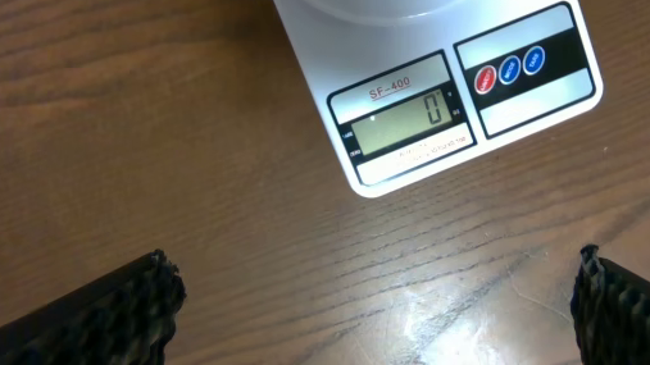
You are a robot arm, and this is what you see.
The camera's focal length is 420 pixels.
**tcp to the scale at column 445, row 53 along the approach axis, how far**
14.8 cm.

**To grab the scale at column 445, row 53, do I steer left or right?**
Right, no doubt.

